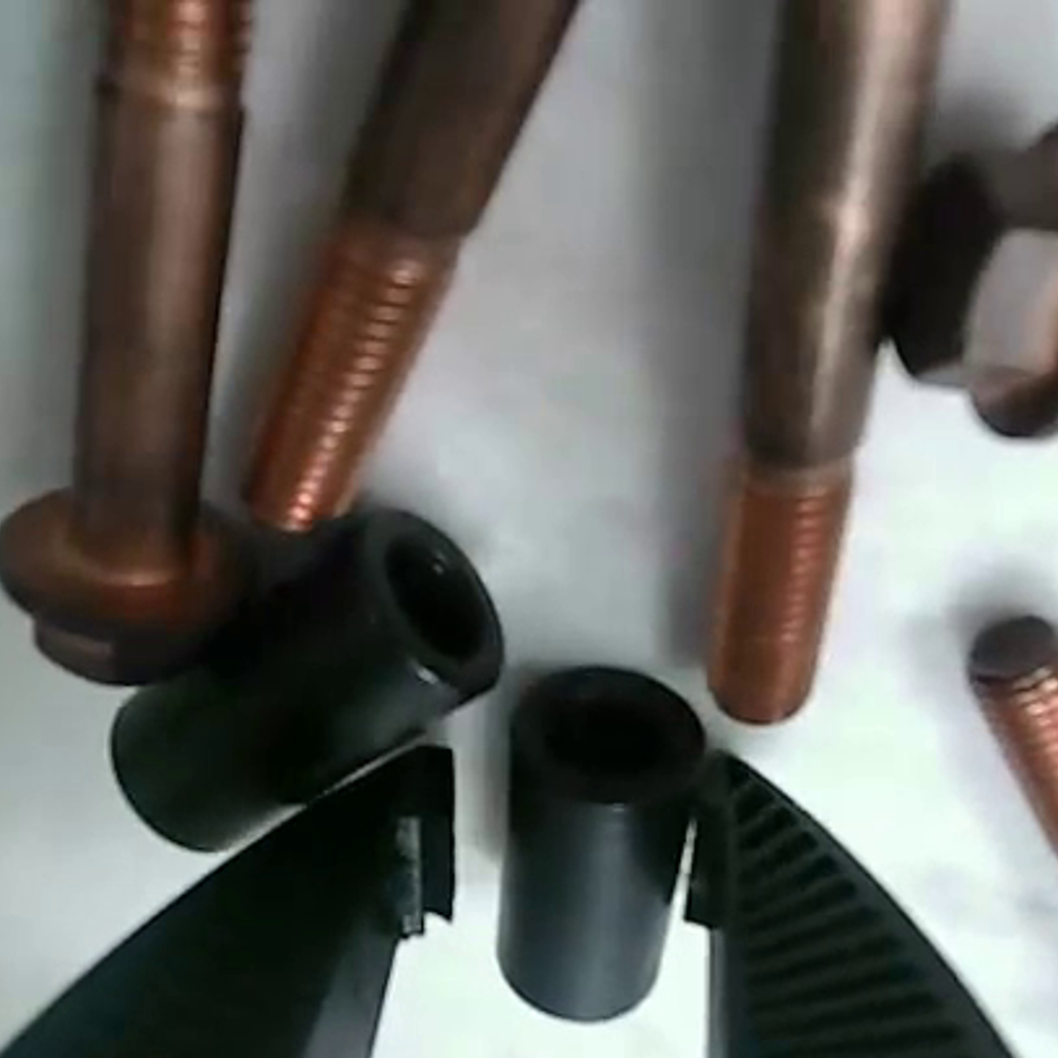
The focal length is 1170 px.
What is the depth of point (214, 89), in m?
0.07
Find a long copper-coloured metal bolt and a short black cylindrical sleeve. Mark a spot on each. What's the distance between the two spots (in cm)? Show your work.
Long copper-coloured metal bolt: pixel (154, 289), depth ≈ 8.0 cm
Short black cylindrical sleeve: pixel (601, 833), depth ≈ 11.0 cm
Offset across the image ≈ 5.3 cm
Depth offset = 11.0 - 8.0 = 3.0 cm
Straight-line distance = √(offset across the image² + depth offset²) = √(5.3² + 3.0²) = 6.1 cm
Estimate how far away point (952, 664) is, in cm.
10.6
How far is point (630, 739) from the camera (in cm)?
11.6
